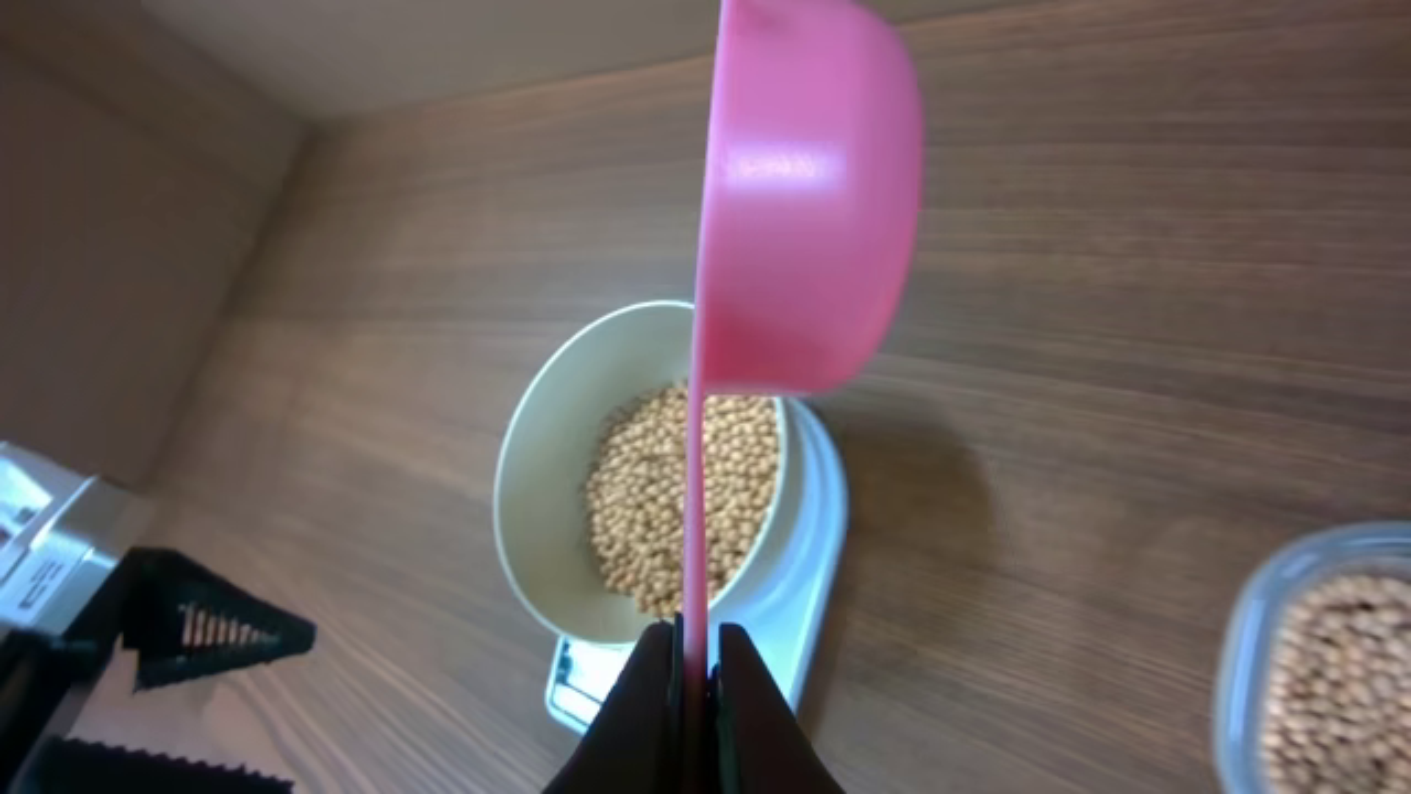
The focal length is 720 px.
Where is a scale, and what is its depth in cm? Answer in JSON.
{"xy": [781, 614], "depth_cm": 35.7}
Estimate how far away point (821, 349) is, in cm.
12.0
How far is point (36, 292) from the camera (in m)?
0.748
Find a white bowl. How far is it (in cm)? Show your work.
Pixel: (625, 356)
Edges: (562, 634), (607, 315)
Span in pixels = √((607 − 562)² + (634 − 315)²) = 322 px
True span ≈ 16.0 cm
Depth = focal length × true span / span in pixels = 720 × 16.0 / 322 = 35.8 cm
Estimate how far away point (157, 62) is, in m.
0.796
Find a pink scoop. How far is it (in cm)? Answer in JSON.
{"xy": [810, 208], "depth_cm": 10.8}
